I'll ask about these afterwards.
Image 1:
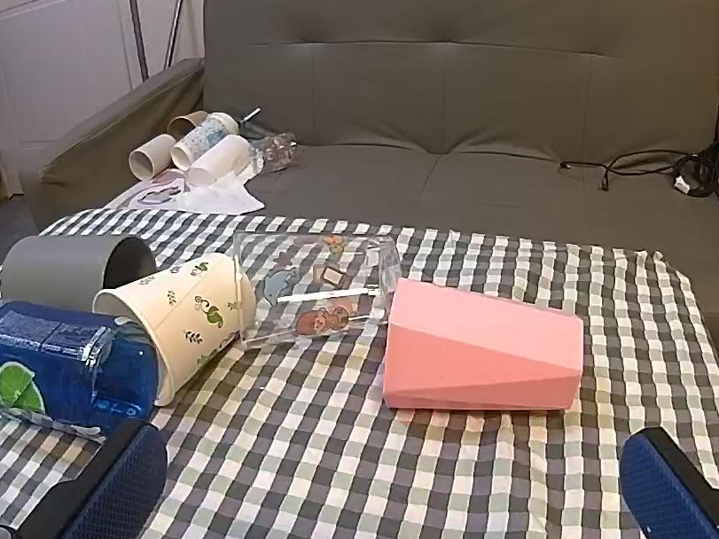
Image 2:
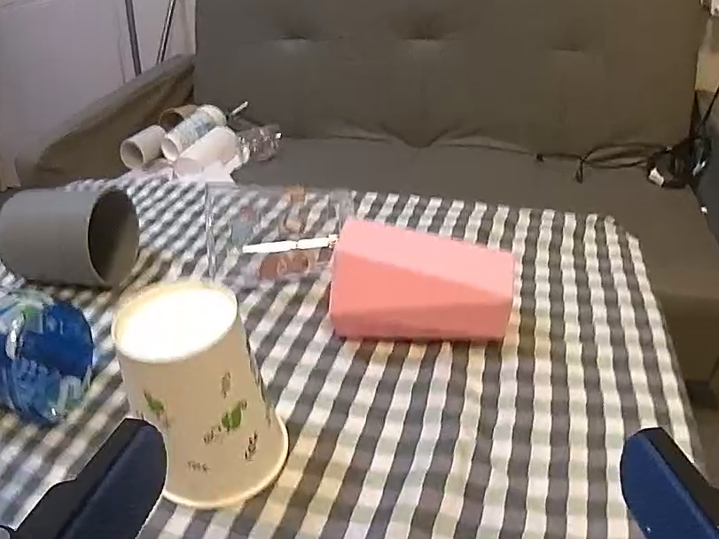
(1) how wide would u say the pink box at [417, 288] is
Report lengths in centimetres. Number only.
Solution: 6.0
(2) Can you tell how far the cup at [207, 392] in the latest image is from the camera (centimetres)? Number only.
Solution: 19.3
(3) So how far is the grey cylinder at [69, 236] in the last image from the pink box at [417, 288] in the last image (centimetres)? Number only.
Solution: 23.6
